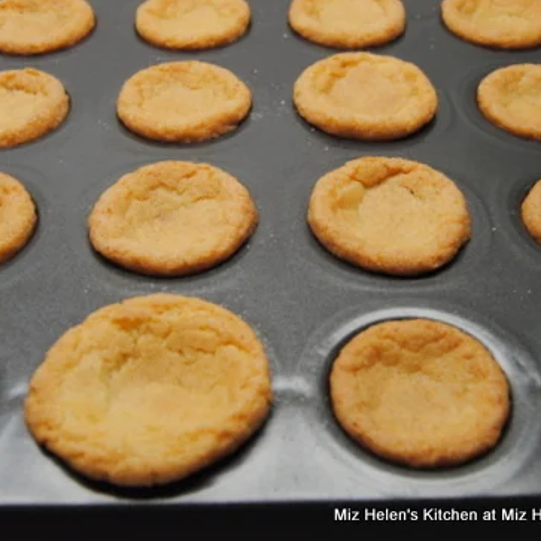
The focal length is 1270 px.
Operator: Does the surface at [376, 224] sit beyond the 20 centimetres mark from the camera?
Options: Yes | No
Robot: Yes
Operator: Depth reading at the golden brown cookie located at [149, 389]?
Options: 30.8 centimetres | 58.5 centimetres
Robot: 30.8 centimetres
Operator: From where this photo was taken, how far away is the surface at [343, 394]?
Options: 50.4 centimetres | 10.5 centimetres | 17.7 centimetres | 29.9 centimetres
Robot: 29.9 centimetres
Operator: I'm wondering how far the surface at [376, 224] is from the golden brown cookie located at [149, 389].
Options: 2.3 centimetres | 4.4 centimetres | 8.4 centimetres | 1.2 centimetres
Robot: 8.4 centimetres
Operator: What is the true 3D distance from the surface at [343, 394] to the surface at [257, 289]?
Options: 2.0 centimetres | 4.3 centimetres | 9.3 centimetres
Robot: 4.3 centimetres
